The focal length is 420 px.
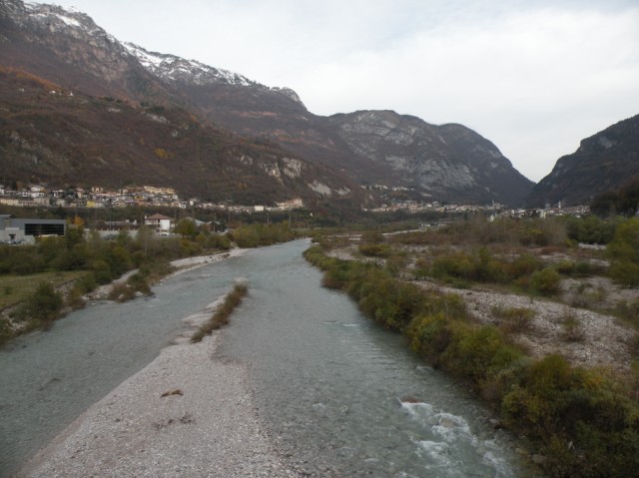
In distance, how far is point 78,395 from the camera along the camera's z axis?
487 inches

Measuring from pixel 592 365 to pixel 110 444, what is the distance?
13.4 meters

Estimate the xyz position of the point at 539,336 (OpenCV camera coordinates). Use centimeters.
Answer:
(849, 377, 1617)

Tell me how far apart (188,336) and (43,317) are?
9031 mm

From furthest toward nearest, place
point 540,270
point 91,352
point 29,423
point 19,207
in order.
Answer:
point 19,207 → point 540,270 → point 91,352 → point 29,423

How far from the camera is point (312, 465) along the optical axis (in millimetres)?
8461

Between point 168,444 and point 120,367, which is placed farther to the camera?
point 120,367

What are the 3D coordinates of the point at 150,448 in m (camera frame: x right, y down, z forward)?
(-3.71, 4.59, 9.18)

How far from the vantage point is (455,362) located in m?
13.3

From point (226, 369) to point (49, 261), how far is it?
32355 mm

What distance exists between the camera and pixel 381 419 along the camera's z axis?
10.5 metres

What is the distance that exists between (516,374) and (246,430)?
6960 mm

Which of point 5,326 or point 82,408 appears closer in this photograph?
point 82,408

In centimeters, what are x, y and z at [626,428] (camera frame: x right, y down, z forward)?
(575, 355, 786)

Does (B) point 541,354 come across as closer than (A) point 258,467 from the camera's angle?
No

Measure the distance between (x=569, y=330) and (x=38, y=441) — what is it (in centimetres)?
1742

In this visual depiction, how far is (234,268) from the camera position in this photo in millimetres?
45344

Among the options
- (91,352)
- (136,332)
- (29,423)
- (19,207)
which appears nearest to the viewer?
(29,423)

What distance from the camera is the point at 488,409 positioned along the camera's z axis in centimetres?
1083

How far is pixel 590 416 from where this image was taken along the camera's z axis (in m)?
8.64

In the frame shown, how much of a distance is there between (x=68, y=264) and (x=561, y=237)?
2271 inches

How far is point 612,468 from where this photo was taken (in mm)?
7379

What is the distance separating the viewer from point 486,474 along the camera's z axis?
321 inches
